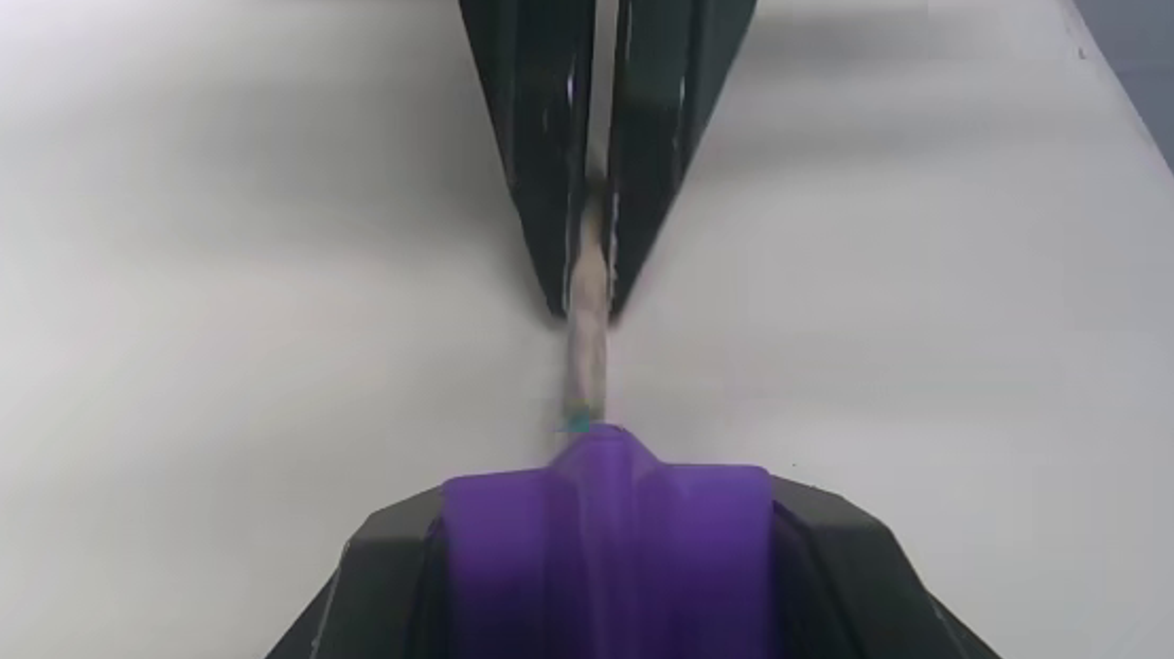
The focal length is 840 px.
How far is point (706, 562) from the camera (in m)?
0.075
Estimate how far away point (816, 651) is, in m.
0.067
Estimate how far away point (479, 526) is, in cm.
8.0
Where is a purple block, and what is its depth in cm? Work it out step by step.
Position in the image: (613, 613)
Endpoints: (451, 608), (769, 597)
Apparent size = sqrt((769 - 451)^2 + (608 - 597)^2) = 318 px
Real size: about 2.8 cm
Depth = focal length * real size / apparent size = 840 * 2.8 / 318 = 7.4 cm
